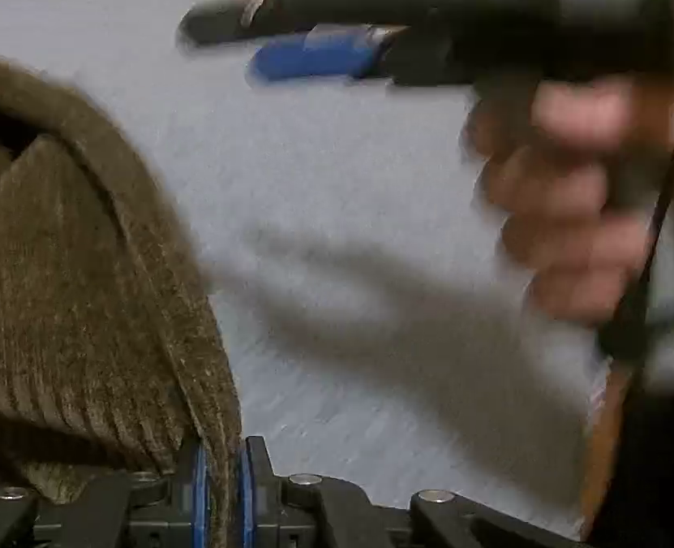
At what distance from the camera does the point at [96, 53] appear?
50.2 cm

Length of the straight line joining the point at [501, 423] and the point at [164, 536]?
23.3 cm

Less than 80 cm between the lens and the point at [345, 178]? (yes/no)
yes

